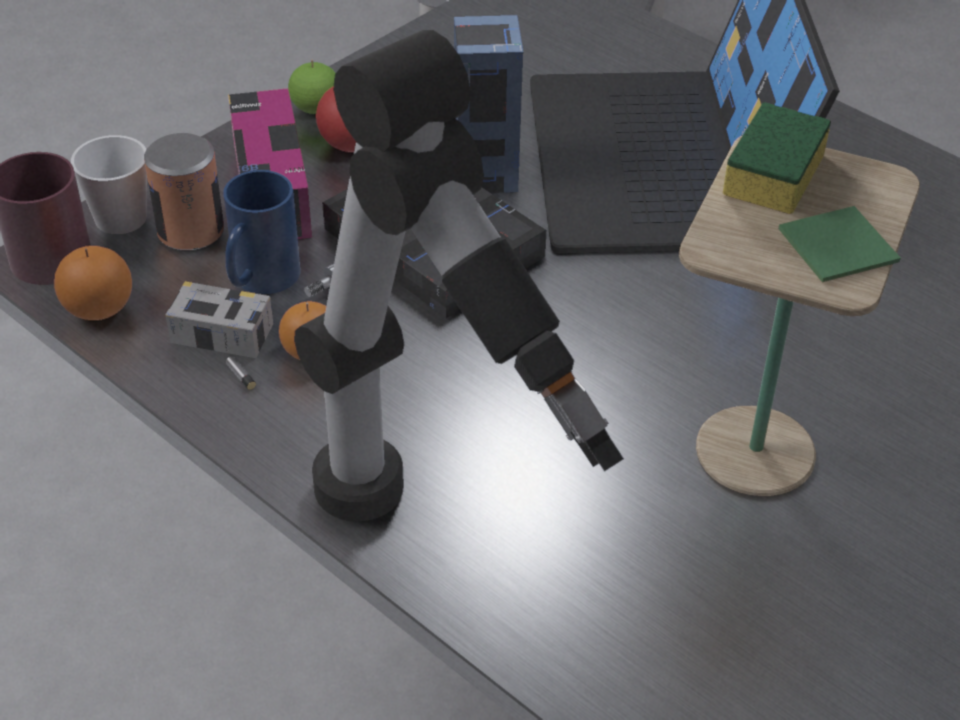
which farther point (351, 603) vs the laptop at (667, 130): Point (351, 603)
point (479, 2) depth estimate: 6.7 ft
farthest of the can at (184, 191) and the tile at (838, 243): The can
